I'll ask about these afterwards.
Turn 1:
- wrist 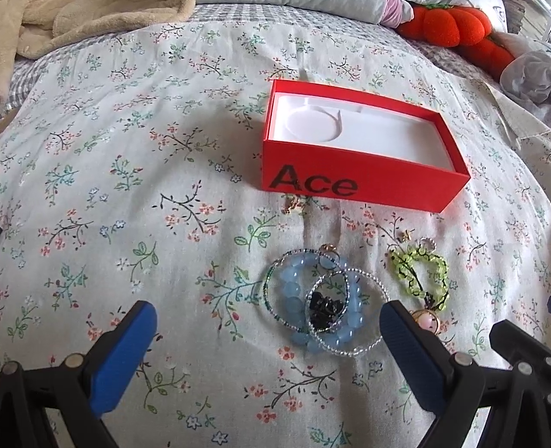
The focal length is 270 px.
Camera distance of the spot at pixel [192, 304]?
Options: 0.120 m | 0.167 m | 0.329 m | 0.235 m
0.167 m
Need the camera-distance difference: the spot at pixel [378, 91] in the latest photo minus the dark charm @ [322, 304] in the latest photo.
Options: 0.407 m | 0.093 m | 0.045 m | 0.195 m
0.195 m
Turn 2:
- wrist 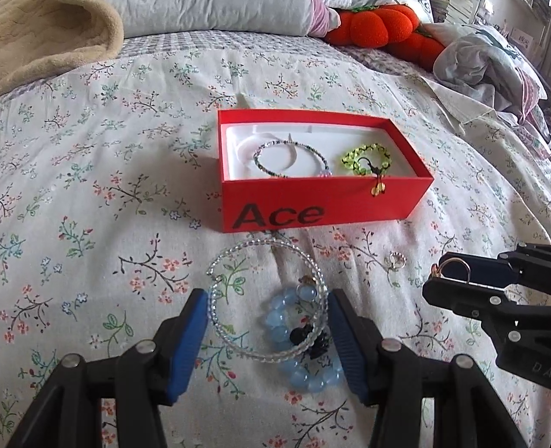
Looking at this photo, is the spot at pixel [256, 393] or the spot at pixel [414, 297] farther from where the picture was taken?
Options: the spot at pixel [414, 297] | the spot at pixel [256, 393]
the spot at pixel [414, 297]
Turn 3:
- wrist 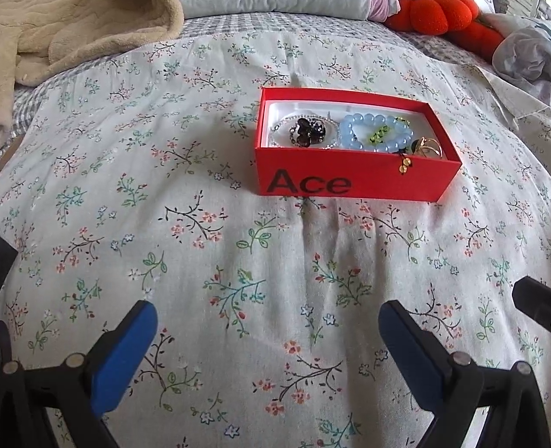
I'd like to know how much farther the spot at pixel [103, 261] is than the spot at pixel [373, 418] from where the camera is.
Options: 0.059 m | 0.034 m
0.059 m
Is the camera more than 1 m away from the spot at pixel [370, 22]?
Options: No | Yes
No
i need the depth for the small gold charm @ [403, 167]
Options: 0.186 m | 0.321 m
0.186 m
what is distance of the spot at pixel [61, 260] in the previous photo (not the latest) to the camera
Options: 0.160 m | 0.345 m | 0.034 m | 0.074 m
0.160 m
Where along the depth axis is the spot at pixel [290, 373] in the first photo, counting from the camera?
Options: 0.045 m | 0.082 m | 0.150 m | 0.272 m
0.150 m
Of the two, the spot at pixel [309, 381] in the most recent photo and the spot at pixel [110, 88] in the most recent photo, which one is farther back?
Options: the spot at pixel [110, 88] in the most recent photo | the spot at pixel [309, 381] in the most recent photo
the spot at pixel [110, 88] in the most recent photo
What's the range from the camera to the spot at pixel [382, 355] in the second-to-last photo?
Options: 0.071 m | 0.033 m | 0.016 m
0.071 m
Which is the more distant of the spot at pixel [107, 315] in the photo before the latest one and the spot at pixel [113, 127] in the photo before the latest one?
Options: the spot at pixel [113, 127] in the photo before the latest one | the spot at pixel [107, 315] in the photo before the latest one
the spot at pixel [113, 127] in the photo before the latest one
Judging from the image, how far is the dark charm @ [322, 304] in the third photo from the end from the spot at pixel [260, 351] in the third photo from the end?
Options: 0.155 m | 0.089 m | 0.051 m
0.051 m
